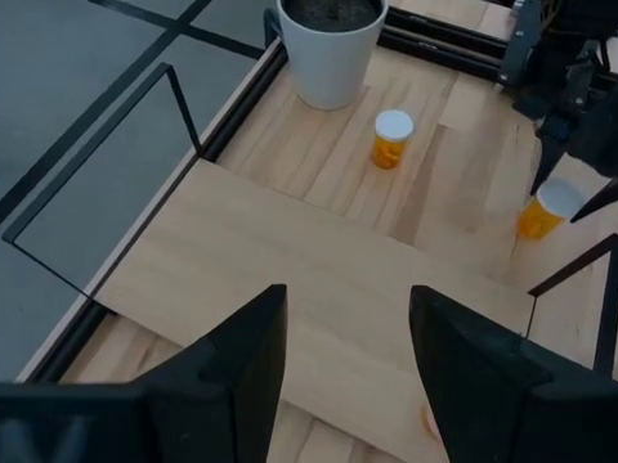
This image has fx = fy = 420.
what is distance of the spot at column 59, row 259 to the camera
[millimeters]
1412
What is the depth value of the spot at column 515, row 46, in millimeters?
620
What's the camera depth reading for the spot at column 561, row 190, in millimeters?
434
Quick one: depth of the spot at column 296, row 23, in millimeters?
475
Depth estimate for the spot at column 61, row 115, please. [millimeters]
1720
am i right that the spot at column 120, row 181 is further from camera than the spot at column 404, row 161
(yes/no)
yes
